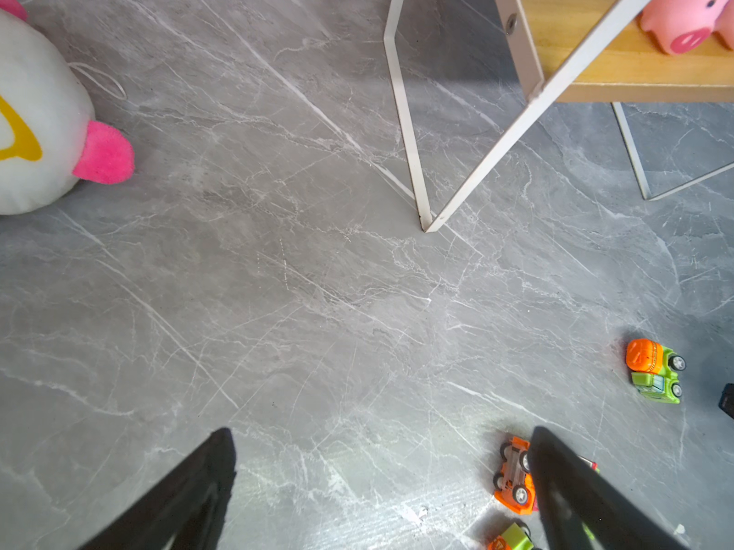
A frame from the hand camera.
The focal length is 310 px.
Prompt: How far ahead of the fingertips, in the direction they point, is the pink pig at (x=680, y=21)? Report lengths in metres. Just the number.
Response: 0.116

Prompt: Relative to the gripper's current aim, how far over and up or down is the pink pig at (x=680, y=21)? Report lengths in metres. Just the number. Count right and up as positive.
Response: [0.139, 0.120]

